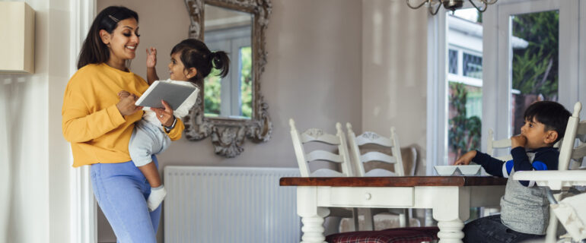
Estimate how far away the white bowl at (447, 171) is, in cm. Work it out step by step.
Edge pixels: (433, 168), (457, 168)
Physical size ≈ 10.4 cm
Size in the image = 457 - 433 = 24 px
Focal length ≈ 650 px
Depth = focal length · physical size / size in the image = 650 · 10.4 / 24 = 281.7 cm
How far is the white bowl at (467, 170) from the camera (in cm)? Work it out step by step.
Edge pixels: (457, 167), (481, 167)
Physical size ≈ 10.6 cm
Size in the image = 481 - 457 = 24 px
Depth = focal length · physical size / size in the image = 650 · 10.6 / 24 = 287.1 cm
